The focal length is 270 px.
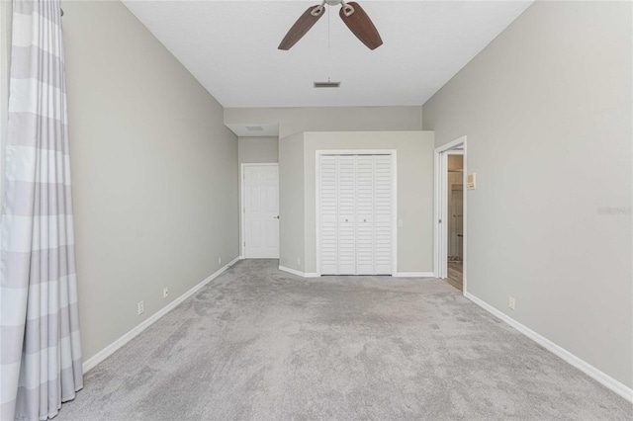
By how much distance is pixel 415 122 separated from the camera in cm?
482

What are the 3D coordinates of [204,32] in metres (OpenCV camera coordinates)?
(-1.12, -1.78, 2.65)

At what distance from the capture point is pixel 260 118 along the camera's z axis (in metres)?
4.84

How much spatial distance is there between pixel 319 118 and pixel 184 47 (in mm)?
2427

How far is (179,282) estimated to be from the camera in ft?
10.5

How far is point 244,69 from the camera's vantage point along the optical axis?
3.43m

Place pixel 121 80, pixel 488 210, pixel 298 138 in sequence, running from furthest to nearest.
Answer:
1. pixel 298 138
2. pixel 488 210
3. pixel 121 80

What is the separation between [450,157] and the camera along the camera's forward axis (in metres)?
5.98

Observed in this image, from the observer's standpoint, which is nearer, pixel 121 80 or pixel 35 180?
pixel 35 180

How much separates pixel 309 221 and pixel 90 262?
289cm

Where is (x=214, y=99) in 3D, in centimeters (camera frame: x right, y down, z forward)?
(-168, -183, 438)

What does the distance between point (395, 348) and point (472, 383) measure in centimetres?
58

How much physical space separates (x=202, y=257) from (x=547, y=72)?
14.1ft

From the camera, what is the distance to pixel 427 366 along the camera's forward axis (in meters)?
1.97

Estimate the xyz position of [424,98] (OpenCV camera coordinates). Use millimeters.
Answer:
(1815, -1882, 4469)

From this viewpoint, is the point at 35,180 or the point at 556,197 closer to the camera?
the point at 35,180

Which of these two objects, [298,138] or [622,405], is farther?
[298,138]

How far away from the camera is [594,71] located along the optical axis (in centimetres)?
182

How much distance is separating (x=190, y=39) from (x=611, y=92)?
3534mm

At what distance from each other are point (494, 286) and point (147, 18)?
436 cm

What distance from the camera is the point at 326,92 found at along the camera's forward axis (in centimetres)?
418

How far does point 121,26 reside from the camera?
2285mm

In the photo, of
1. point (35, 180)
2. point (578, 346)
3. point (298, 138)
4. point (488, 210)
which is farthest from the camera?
point (298, 138)
